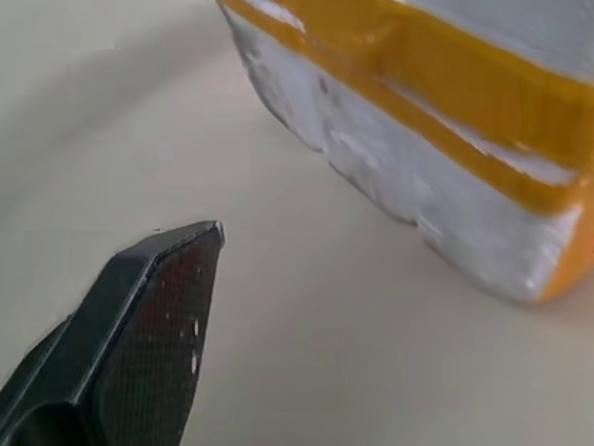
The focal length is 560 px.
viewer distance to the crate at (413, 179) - 258 mm
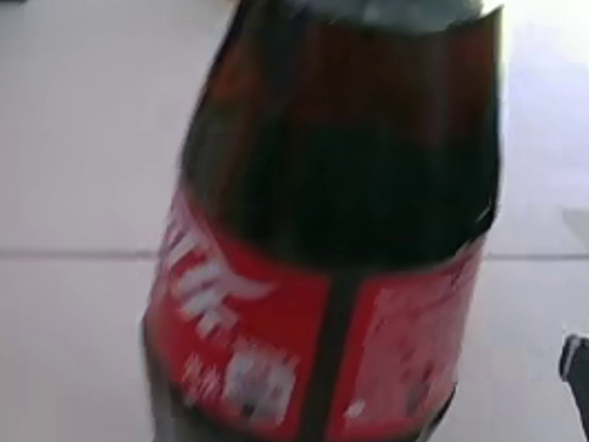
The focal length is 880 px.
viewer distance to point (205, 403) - 150 mm
